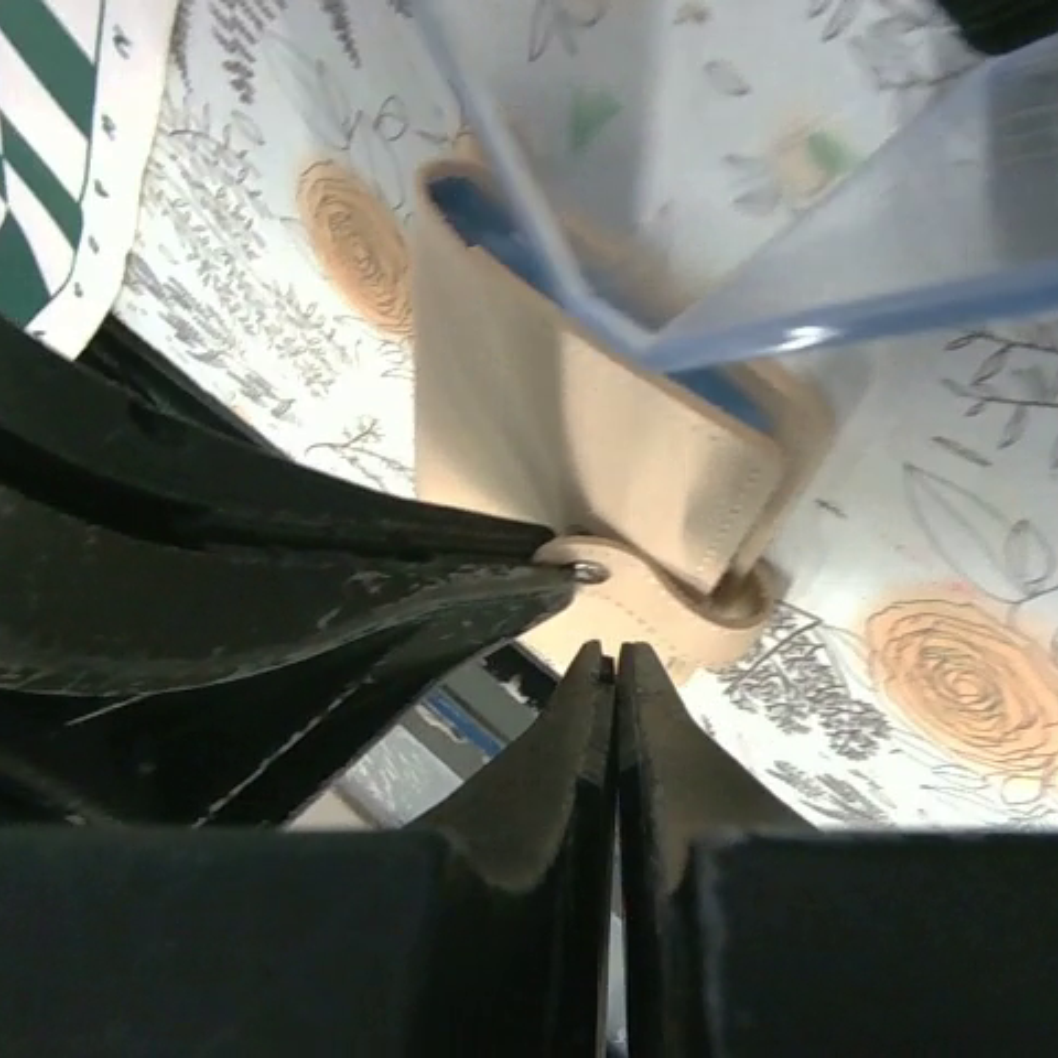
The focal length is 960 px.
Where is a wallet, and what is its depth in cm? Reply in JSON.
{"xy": [571, 441], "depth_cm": 16.0}
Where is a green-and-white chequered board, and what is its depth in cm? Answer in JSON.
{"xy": [1, 93], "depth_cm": 27.5}
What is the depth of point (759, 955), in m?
0.03
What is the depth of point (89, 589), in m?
0.10
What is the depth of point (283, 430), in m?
0.30
